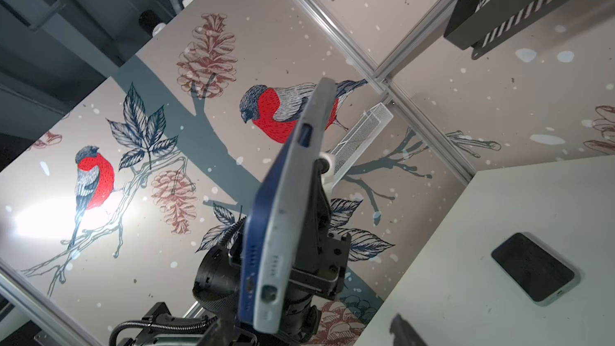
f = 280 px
Check the length of the phone at (537, 270).

~5.4 in.

Would a ruler show the phone at (537, 270) as wider than 1.6 in? Reply YES or NO.

YES.

distance from camera to the phone at (537, 270)?

~18.6 in.

